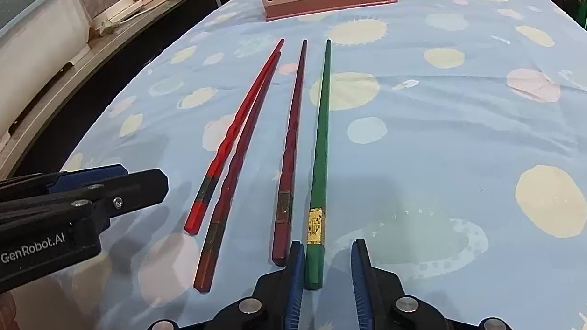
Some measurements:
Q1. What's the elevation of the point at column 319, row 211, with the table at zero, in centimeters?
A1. Around 0.0 centimeters.

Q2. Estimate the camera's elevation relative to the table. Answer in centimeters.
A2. Around 12.3 centimeters.

